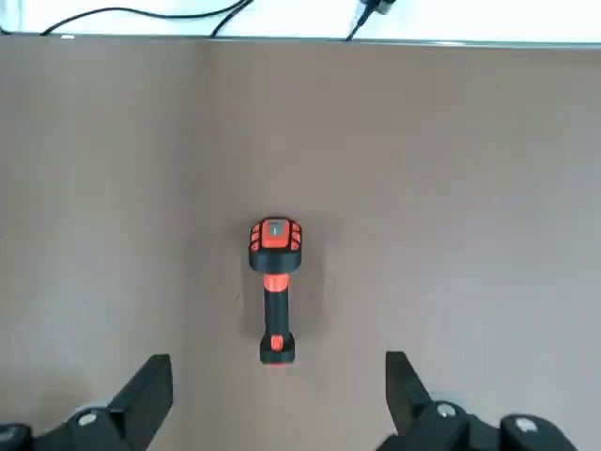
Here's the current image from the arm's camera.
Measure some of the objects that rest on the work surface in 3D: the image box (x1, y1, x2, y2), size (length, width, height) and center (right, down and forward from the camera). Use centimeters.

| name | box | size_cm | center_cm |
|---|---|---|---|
| red and black flashlight | [249, 217, 301, 364] | [18.8, 6.3, 8.8] | [-3.3, 8.4, 49.2] |

